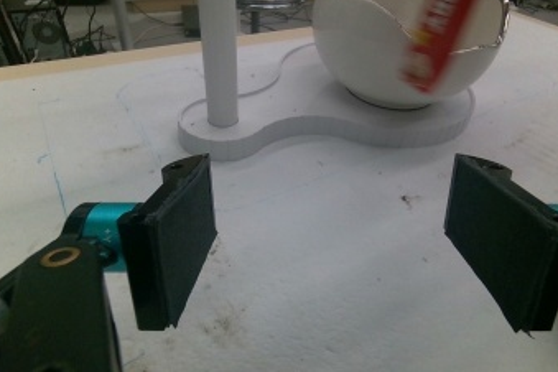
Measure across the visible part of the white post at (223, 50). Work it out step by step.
Real size ≈ 1.9 cm
Endpoints: (203, 52), (236, 50)
Size in pixels = √((236 - 203)² + (52 - 50)²) = 33 px
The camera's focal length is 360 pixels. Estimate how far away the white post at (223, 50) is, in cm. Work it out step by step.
Distance from the camera = focal length × real size / size in pixels = 360 × 1.9 / 33 = 20.7 cm
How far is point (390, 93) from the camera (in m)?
0.246
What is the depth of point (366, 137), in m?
0.258
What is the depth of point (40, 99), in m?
0.266
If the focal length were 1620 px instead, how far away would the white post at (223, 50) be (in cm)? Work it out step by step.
Distance from the camera = focal length × real size / size in pixels = 1620 × 1.9 / 33 = 93.3 cm
